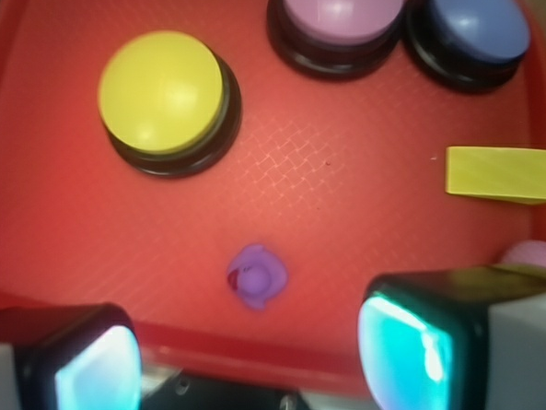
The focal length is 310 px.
The camera is separated from the point at <214, 43> by 199 mm.
The depth of the point at <327, 324> is 179 mm.
The point at <223, 201> is at a depth of 187 mm.
